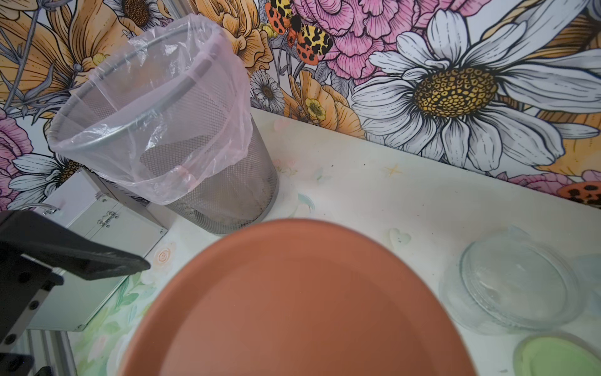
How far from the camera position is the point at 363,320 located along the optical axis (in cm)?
10.6

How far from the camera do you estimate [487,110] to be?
30.4 centimetres

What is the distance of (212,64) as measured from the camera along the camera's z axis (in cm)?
23.4

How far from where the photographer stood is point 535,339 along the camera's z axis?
0.25m

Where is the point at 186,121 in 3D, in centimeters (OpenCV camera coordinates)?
(-11.9, -7.7, 23.1)

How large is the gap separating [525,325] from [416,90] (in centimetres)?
31.2

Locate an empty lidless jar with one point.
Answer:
[517, 283]

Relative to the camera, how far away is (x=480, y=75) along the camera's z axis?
0.922 feet

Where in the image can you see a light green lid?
[559,357]

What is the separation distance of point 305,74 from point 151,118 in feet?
1.14

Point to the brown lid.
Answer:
[292,302]

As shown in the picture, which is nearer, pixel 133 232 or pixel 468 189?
pixel 468 189

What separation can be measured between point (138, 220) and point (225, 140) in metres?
0.33

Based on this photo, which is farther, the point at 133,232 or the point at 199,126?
the point at 133,232

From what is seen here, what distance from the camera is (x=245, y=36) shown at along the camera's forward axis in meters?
0.49

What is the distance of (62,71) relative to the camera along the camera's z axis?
43.5cm

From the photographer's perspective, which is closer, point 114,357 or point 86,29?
point 114,357

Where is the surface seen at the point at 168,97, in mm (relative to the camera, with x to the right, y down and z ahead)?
(-129, -94, 214)

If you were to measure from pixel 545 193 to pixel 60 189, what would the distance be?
2.905 ft

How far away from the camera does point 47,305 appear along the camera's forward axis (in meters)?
0.38
